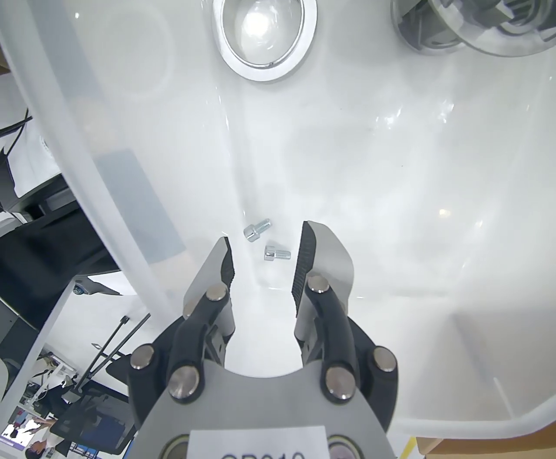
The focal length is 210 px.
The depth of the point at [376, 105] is eleven centimetres.
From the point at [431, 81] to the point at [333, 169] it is seven centimetres.
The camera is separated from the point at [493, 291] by seventeen centimetres.
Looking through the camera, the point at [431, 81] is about ten centimetres away.
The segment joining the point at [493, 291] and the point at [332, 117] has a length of twenty centimetres.
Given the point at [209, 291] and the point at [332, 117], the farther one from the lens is the point at [332, 117].
